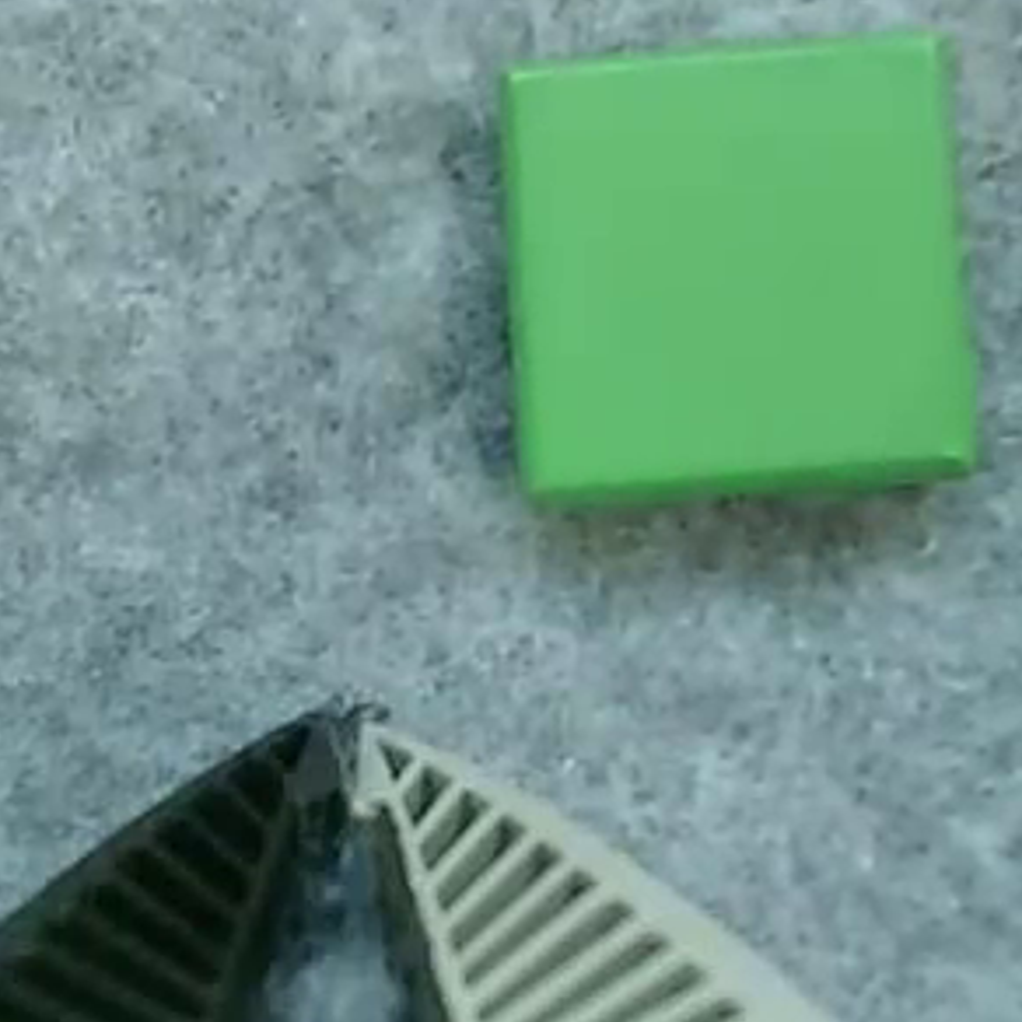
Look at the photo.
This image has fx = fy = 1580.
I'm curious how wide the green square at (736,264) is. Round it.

0.03 m.

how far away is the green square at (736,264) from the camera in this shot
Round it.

0.12 m.

